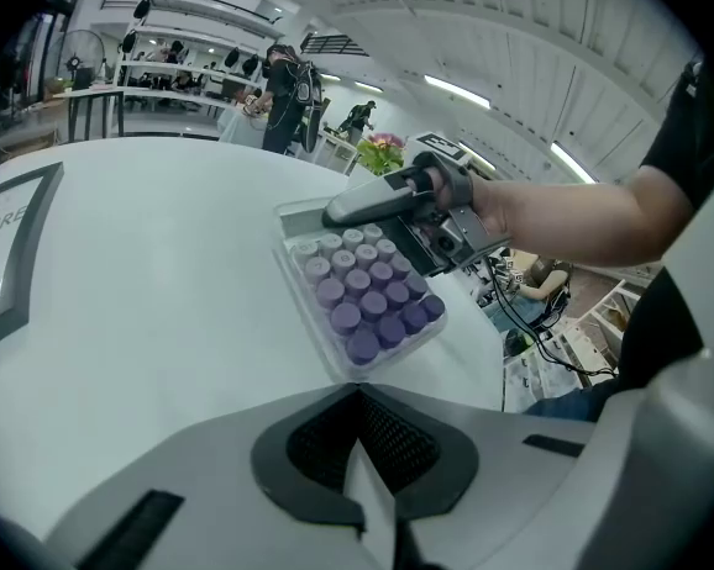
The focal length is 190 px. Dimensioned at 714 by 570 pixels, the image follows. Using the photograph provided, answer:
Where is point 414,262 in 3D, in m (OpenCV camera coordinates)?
(0.063, -0.025, 0.199)

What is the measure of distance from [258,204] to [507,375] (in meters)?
2.745

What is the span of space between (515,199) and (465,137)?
5974 mm

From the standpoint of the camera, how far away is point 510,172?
3.556m

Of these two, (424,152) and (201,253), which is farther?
(424,152)

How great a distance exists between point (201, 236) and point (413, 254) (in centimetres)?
20.6

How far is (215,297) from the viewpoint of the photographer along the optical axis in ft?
0.366

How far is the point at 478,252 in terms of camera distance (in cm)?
16.0

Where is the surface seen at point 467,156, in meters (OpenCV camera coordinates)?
(0.128, -0.150, 0.173)

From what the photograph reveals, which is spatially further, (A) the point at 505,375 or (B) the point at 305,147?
(A) the point at 505,375

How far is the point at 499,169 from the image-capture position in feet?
12.296

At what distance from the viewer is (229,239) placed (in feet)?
0.472

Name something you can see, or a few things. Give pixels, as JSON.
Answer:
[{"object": "calculator", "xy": [363, 296]}]

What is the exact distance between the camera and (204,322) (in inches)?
3.89

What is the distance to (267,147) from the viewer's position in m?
1.435

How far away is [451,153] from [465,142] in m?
5.978

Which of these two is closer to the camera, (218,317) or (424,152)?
(218,317)

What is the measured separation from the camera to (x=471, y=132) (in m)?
3.543
